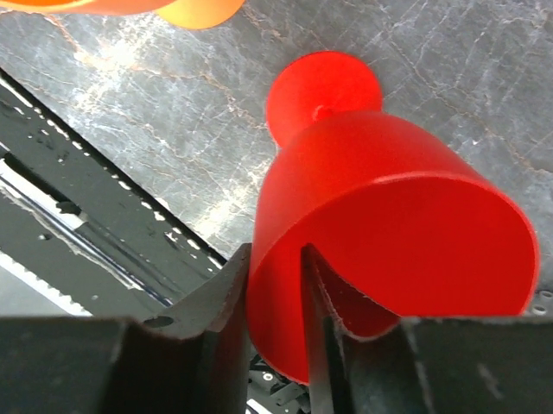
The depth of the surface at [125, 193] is 27.4 cm.
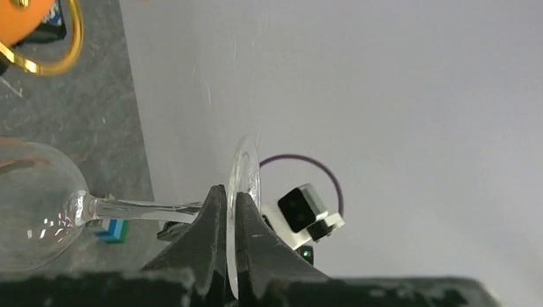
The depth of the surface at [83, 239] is 61.3 cm.
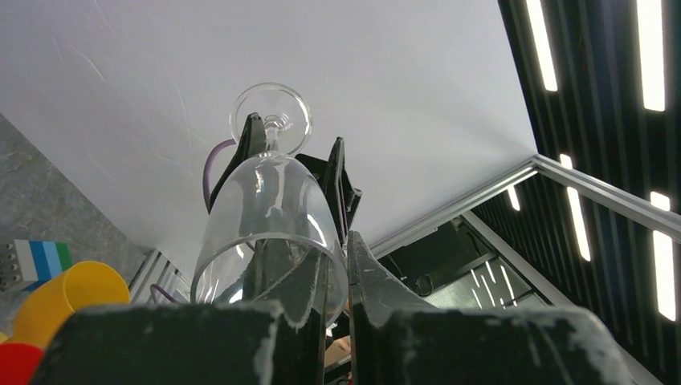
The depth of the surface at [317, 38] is 68.2 cm.
